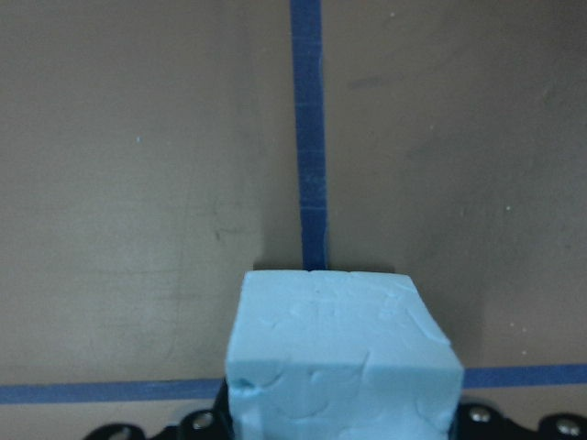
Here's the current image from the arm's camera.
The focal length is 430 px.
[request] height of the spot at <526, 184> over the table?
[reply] It's 0.0 centimetres up.
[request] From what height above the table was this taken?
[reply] It's 15.1 centimetres up.
